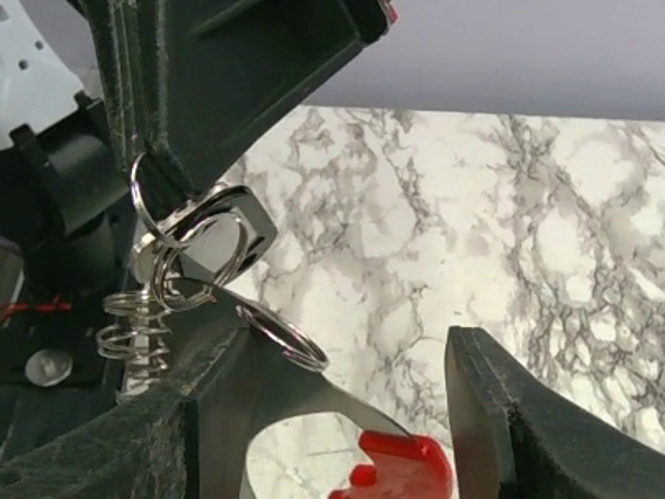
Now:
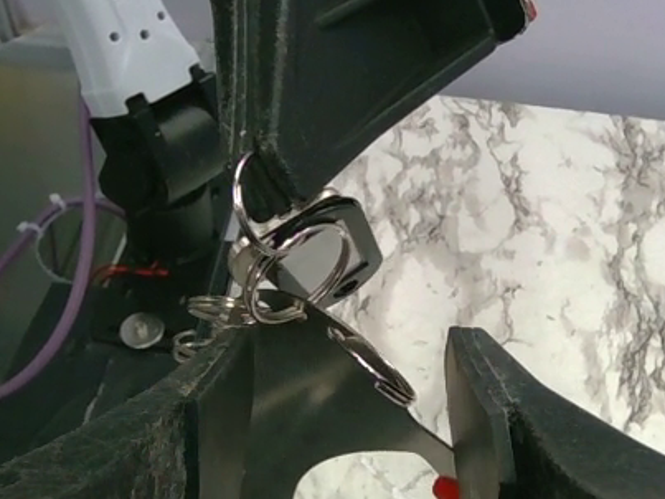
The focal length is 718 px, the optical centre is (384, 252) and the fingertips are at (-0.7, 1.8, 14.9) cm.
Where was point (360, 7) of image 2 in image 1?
[233, 17]
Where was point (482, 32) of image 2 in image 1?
[349, 35]
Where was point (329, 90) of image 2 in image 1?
[211, 93]
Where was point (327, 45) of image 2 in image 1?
[205, 52]
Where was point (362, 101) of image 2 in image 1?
[244, 102]
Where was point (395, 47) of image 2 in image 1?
[269, 51]
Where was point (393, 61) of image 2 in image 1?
[269, 65]
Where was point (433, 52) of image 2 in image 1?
[305, 55]
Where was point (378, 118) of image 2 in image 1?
[261, 116]
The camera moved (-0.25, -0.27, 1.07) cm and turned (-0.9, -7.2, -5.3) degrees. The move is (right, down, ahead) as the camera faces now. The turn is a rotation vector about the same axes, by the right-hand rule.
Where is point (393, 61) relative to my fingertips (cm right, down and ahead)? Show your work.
Match in image 1: (269, 65)
Lens distortion: too large to triangulate
Depth by eye ≈ 15.2 cm
Right of the camera = (x - centre x) · depth / focal length = (393 - 384) · 15.2 / 718 = 0.2 cm
Down from the camera = (y - centre y) · depth / focal length = (61 - 252) · 15.2 / 718 = -4.0 cm
From the fingertips = (right, down, depth) - fingertips = (0.2, -4.0, 15.2) - (-0.7, 1.8, 14.9) = (0.9, -5.8, 0.3) cm
Is that point where the fingertips would close? no
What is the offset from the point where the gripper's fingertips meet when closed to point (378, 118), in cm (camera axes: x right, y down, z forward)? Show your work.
Match in image 1: (261, 116)
Lens distortion: too large to triangulate
Depth by eye ≈ 14.0 cm
Right of the camera = (x - centre x) · depth / focal length = (378 - 384) · 14.0 / 718 = -0.1 cm
Down from the camera = (y - centre y) · depth / focal length = (118 - 252) · 14.0 / 718 = -2.6 cm
From the fingertips = (right, down, depth) - fingertips = (-0.1, -2.6, 14.0) - (-0.7, 1.8, 14.9) = (0.6, -4.4, -0.9) cm
Is that point where the fingertips would close? no
